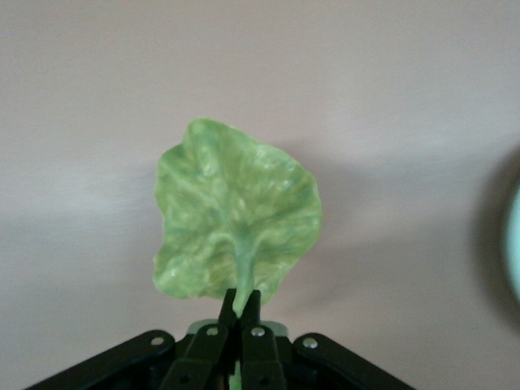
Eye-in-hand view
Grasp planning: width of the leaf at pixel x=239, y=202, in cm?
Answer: 8.0 cm
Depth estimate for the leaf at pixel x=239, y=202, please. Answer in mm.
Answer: 150 mm
